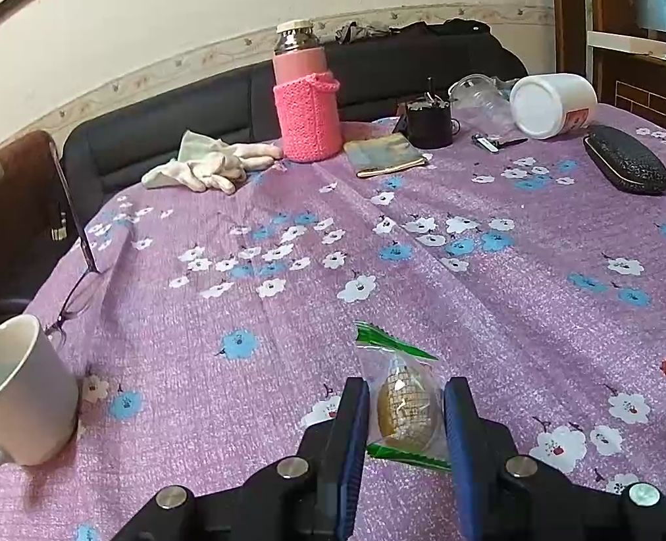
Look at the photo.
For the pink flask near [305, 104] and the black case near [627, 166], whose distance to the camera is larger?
The pink flask is further.

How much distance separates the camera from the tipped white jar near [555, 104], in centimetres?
That's 41.2 centimetres.

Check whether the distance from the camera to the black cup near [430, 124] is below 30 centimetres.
No

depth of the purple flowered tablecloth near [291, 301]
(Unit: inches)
10.8 inches.

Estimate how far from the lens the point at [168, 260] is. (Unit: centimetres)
Estimated at 37.5 centimetres.

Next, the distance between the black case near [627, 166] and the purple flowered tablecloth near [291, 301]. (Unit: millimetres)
approx 327 millimetres

